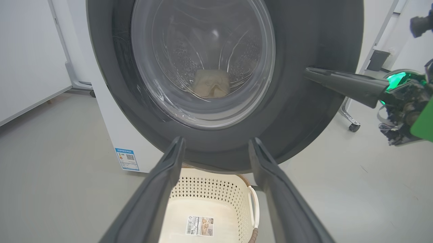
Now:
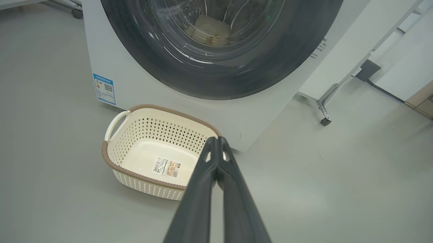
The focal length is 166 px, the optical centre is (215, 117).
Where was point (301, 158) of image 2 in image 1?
[342, 176]
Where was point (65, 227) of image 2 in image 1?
out of view
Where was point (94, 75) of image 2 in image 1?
[116, 149]
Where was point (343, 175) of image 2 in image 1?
[396, 183]
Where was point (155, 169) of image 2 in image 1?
[189, 231]
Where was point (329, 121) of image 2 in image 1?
[358, 126]
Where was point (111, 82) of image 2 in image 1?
[131, 152]
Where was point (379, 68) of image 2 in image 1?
[388, 54]
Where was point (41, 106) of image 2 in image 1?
[73, 188]
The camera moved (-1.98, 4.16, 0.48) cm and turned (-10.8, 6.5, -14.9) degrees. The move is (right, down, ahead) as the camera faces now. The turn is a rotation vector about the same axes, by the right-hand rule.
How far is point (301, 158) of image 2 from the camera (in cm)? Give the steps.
In image 1: (342, 176)
Lens distortion: small
Corrected for the turn = (342, 176) rotated by (10.8, -6.5, 14.9) degrees = (296, 164)
Parallax in y = 164 - 158 = 6 px, too small to triangulate
Depth ≈ 79.1 cm
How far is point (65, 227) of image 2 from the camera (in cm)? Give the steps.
In image 1: out of view, so can't triangulate
Depth ≈ 35.4 cm
